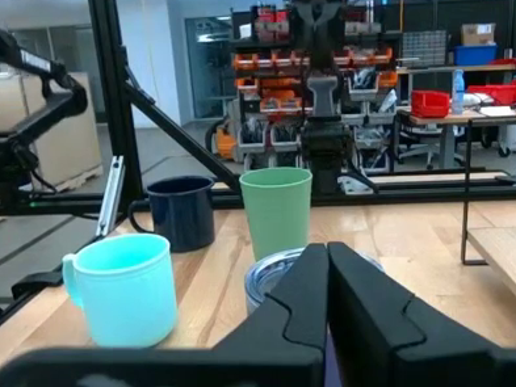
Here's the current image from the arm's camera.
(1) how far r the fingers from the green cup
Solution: About 14.0 in
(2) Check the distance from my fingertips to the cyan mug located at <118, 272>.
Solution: About 11.5 in
